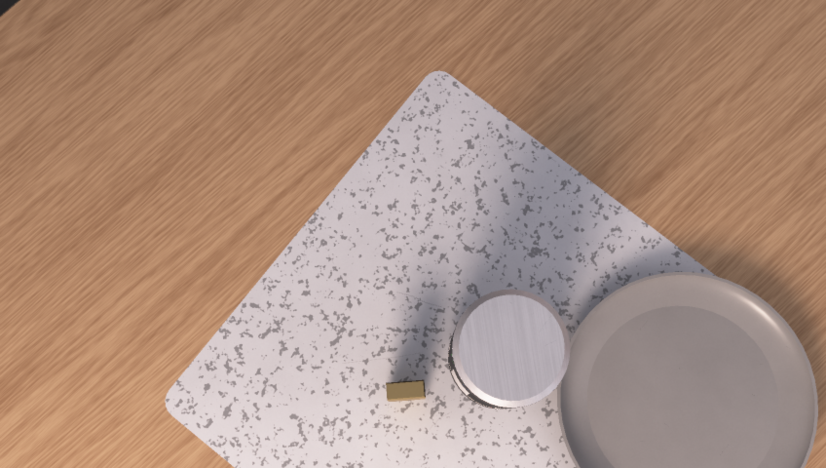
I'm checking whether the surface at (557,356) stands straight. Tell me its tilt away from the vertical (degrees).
About 90°.
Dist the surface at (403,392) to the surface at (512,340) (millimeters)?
About 89 mm.
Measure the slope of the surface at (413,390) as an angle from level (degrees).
About 0°.
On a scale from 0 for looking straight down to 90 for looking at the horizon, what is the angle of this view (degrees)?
About 10°.
